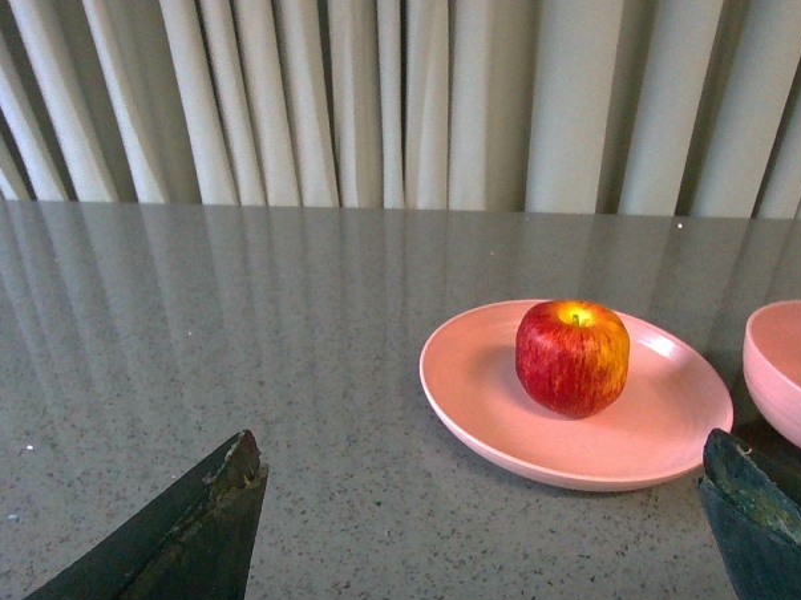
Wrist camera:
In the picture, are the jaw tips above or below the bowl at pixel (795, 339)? below
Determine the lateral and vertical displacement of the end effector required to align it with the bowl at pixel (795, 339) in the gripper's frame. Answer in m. 0.251 m right, 0.122 m down
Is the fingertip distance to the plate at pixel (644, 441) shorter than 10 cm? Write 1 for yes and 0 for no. 0
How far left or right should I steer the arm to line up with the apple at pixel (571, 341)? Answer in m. 0.076 m right
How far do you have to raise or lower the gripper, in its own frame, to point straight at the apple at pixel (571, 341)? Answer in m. 0.091 m down
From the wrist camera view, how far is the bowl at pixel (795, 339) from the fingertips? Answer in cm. 36.6 cm
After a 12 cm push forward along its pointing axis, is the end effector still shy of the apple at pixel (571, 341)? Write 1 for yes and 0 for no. 1
